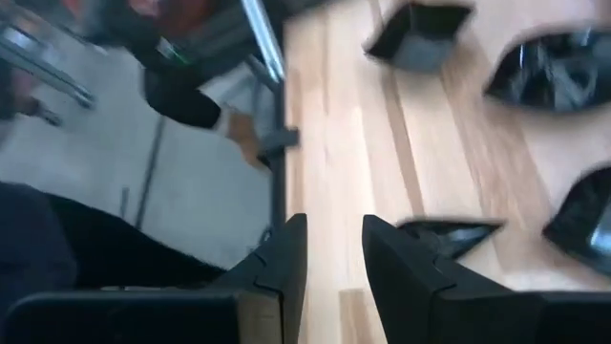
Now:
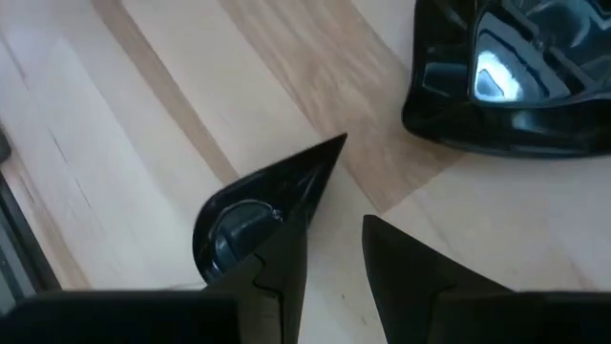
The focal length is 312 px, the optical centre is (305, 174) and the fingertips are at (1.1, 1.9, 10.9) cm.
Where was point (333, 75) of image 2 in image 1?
[507, 194]
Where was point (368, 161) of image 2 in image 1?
[508, 245]
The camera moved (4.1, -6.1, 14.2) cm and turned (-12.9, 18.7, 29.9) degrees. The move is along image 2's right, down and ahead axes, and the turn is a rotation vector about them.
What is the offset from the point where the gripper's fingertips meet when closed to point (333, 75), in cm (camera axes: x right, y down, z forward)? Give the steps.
Same point in image 1: (507, 194)
Lens distortion: small, but the shift is too small to rely on once the turn is undone
Depth ≈ 14.1 cm
Right of the camera = (x - centre x) * depth / focal length = (333 - 305) * 14.1 / 312 = 1.3 cm
Down from the camera = (y - centre y) * depth / focal length = (75 - 174) * 14.1 / 312 = -4.5 cm
From the fingertips = (right, down, depth) - fingertips = (1.3, -4.5, 14.1) - (1.1, 1.9, 10.9) = (0.2, -6.4, 3.2) cm
Is that point where the fingertips would close? no
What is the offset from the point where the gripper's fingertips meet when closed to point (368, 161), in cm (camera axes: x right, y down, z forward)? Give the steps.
Same point in image 1: (508, 245)
Lens distortion: small
With the camera's turn undone = (508, 245) rotated by (12.9, -18.7, -29.9) degrees = (379, 100)
Parallax in y = 100 - 161 = -61 px
Pixels from centre = 100 - 174 = -74 px
Depth = (focal length * move down - pixels from centre * move ahead) / parallax = (312 * (-6.1) - (-74) * 14.2) / (-61) = (-1903.2 - (-1050.8)) / (-61) = -852.4 / (-61) = 14.0 cm
Right of the camera = (x - centre x) * depth / focal length = (368 - 305) * 14.0 / 312 = 2.8 cm
Down from the camera = (y - centre y) * depth / focal length = (161 - 174) * 14.0 / 312 = -0.6 cm
From the fingertips = (right, down, depth) - fingertips = (2.8, -0.6, 14.0) - (1.1, 1.9, 10.9) = (1.7, -2.5, 3.1) cm
Is that point where the fingertips would close? no
